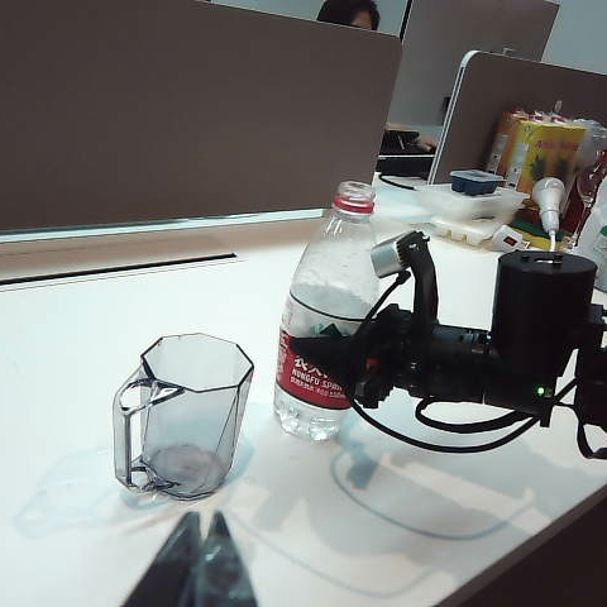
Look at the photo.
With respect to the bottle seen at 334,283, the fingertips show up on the left side of the frame.
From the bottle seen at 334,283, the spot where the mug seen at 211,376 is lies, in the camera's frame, 10 cm left, 7 cm down and 0 cm back.
